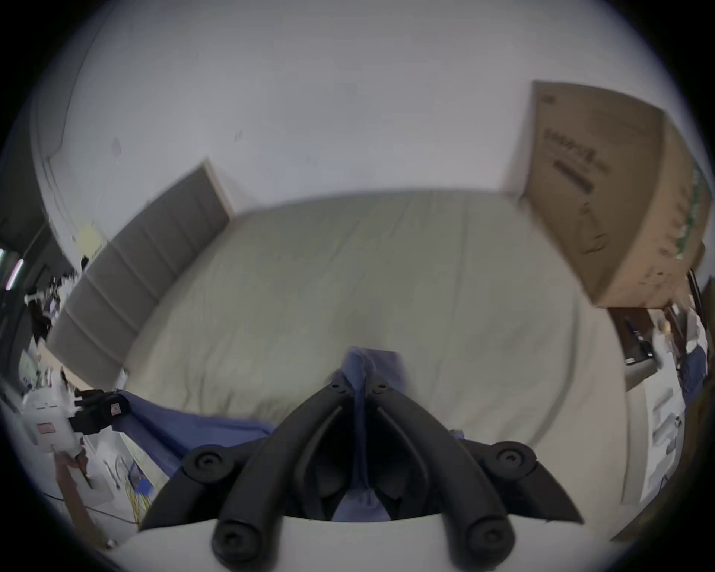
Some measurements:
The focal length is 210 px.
distance from camera to the spot at [364, 343] ... 39 cm
distance from camera to the spot at [505, 435] ... 22 cm
distance from camera to the spot at [508, 318] ... 35 cm
distance from camera to the spot at [465, 315] ... 38 cm
